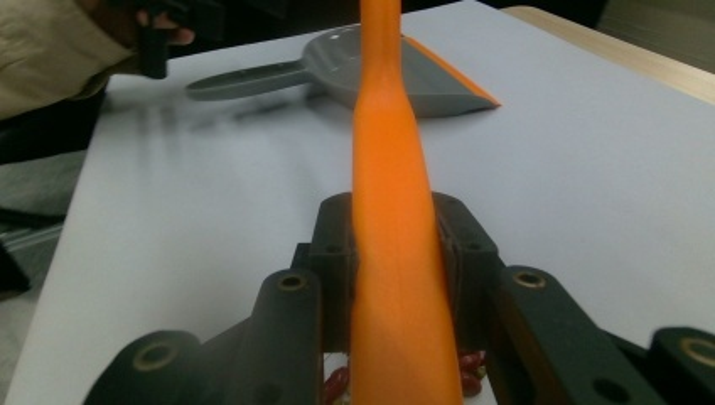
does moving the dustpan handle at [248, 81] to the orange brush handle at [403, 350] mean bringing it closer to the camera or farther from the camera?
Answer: Closer
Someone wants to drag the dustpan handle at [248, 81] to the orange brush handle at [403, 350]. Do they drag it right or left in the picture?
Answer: Right
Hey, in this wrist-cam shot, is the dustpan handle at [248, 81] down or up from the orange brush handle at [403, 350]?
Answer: Up
